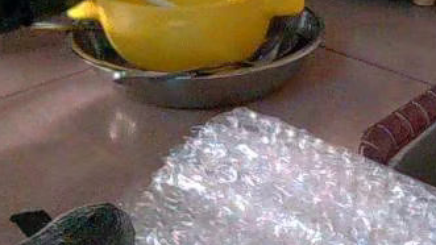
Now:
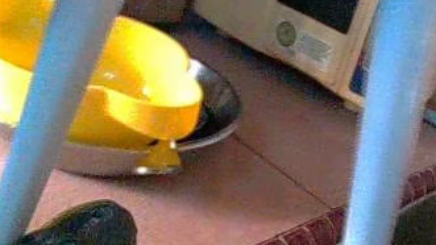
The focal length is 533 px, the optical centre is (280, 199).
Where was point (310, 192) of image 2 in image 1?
[409, 76]
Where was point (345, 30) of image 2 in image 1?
out of view
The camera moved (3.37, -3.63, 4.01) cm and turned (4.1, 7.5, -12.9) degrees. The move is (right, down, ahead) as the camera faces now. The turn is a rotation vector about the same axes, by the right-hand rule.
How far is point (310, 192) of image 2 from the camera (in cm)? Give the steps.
Match in image 1: (409, 76)
Lens distortion: small
With the camera's turn undone = (409, 76) rotated by (-4.1, -7.5, 12.9) degrees = (355, 141)
Shift in y = 141 − 192 = -51 px
Pixels from centre = 141 − 199 = -58 px
Depth = (focal length × move down − pixels from centre × move ahead) ÷ shift = (533 × (-3.63) − (-58) × 4.01) ÷ (-51) = (-1934.79 − (-232.58)) ÷ (-51) = -1702.21 ÷ (-51) = 33.4 cm
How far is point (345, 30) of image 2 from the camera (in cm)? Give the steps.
Match in image 1: out of view, so can't triangulate
Estimated depth ≈ 38.6 cm
